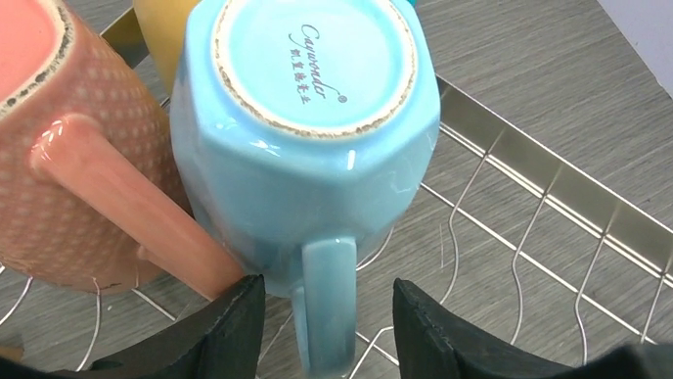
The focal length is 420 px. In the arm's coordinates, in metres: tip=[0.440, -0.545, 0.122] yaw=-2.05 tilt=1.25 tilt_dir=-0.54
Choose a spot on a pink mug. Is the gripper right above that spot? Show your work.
Pink mug: at (50, 183)
Spot straight below the gripper: (327, 288)
Error right in the picture ≈ -0.076 m
Error up in the picture ≈ 0.011 m
Picture right, in the arm's axes = (cos(yaw), sin(yaw)) = (cos(-2.05), sin(-2.05)) = (-0.461, -0.887)
Picture up, in the arm's axes = (-sin(yaw), cos(yaw)) = (0.887, -0.461)
Move = error right × picture right + error up × picture up = -0.076 × (-0.461, -0.887) + 0.011 × (0.887, -0.461) = (0.045, 0.062) m
Target = tip + move = (0.440, -0.545) + (0.045, 0.062) = (0.485, -0.483) m
Distance to move = √(0.045² + 0.062²) = 0.077 m
Lined up (within 0.02 m)? 0.077 ≥ 0.02, so no
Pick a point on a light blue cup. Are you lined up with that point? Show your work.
Light blue cup: at (304, 107)
Spot straight below the gripper: (327, 288)
Error right in the picture ≈ -0.016 m
Error up in the picture ≈ 0.022 m
Picture right, in the arm's axes = (cos(yaw), sin(yaw)) = (cos(-2.05), sin(-2.05)) = (-0.461, -0.887)
Picture up, in the arm's axes = (-sin(yaw), cos(yaw)) = (0.887, -0.461)
Move = error right × picture right + error up × picture up = -0.016 × (-0.461, -0.887) + 0.022 × (0.887, -0.461) = (0.027, 0.004) m
Target = tip + move = (0.440, -0.545) + (0.027, 0.004) = (0.467, -0.541) m
Distance to move = √(0.027² + 0.004²) = 0.027 m
Lined up (within 0.02 m)? 0.027 ≥ 0.02, so no
